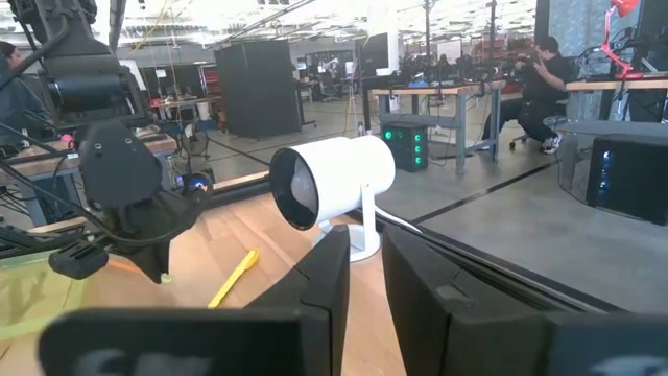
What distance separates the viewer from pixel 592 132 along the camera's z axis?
2.465 meters

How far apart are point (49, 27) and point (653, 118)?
358.5cm

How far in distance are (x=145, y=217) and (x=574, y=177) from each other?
129.19 inches

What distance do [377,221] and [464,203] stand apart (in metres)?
2.448

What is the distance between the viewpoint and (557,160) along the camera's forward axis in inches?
138.21

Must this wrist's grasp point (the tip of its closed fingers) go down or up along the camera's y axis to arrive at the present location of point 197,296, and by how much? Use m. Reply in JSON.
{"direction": "down", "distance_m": 0.124}

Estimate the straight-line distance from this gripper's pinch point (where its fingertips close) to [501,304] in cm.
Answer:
5.3

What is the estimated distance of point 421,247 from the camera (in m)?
0.086

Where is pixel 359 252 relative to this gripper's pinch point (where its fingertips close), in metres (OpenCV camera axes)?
(0.026, 0.077, 0.370)

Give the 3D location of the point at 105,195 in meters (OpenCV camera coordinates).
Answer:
(-0.214, 0.010, 0.313)

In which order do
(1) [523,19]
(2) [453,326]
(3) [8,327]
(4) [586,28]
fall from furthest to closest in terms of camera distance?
1. (1) [523,19]
2. (4) [586,28]
3. (3) [8,327]
4. (2) [453,326]

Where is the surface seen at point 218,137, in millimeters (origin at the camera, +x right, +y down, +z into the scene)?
(-1715, -711, 4992)

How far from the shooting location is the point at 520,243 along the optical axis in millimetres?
2107

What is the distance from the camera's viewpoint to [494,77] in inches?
126.22

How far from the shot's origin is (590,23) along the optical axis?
330.5cm

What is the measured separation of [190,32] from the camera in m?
4.549

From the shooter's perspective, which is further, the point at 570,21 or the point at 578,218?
the point at 570,21

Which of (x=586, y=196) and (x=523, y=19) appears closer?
(x=586, y=196)

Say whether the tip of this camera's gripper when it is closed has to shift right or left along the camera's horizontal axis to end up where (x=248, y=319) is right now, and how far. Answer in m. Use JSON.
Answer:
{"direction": "left", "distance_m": 0.019}

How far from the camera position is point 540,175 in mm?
3182

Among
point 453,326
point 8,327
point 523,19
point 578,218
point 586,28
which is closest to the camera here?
point 453,326

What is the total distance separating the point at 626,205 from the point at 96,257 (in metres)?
2.976

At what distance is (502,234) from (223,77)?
4.282m

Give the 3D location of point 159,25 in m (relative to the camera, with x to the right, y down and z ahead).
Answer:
(-2.322, -2.120, 4.418)

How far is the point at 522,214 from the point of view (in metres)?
2.479

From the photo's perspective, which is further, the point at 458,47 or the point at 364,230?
the point at 458,47

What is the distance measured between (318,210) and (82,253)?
25.2cm
